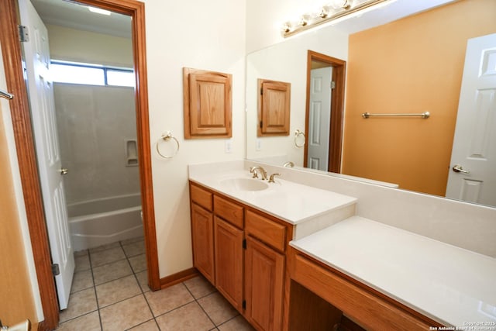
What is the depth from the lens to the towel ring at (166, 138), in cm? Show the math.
Edge pixels: (176, 137), (158, 155)
True span parallel to the image plane ≈ 19.1 cm
Span in pixels = sqrt((176 - 158)^2 + (155 - 137)^2) = 25 px
Focal length ≈ 240 px
Depth = focal length * true span / span in pixels = 240 * 19.1 / 25 = 183.4 cm
